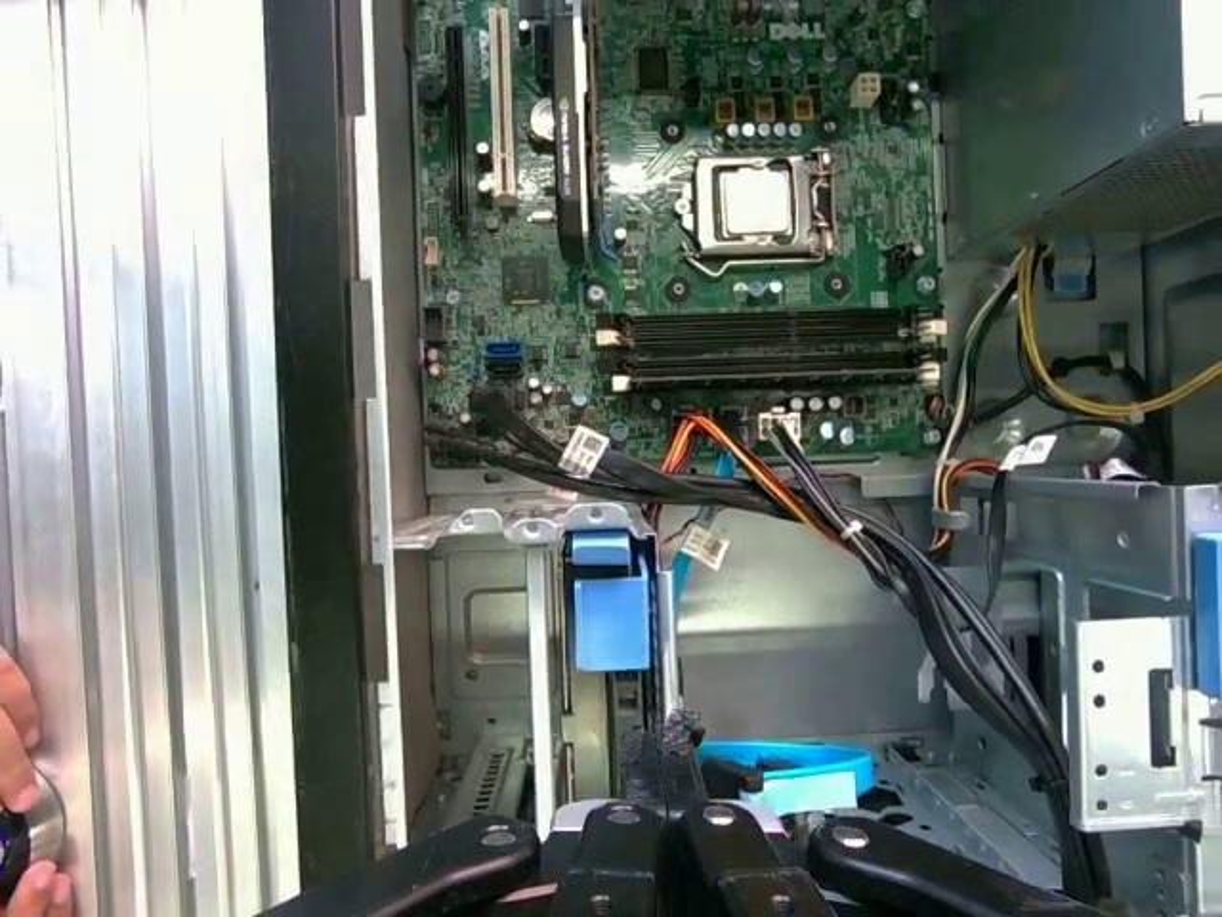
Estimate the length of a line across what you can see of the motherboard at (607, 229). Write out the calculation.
Real size ≈ 24.2 cm
Edges: (422, 229), (934, 229)
Size in pixels = 934 - 422 = 512 px
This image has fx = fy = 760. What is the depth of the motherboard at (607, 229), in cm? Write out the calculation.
Distance = focal length × real size / size in pixels = 760 × 24.2 / 512 = 35.9 cm
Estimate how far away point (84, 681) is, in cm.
36.6
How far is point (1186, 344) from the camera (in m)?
0.345
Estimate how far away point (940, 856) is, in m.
0.105
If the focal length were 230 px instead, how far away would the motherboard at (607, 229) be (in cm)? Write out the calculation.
Distance = focal length × real size / size in pixels = 230 × 24.2 / 512 = 10.9 cm
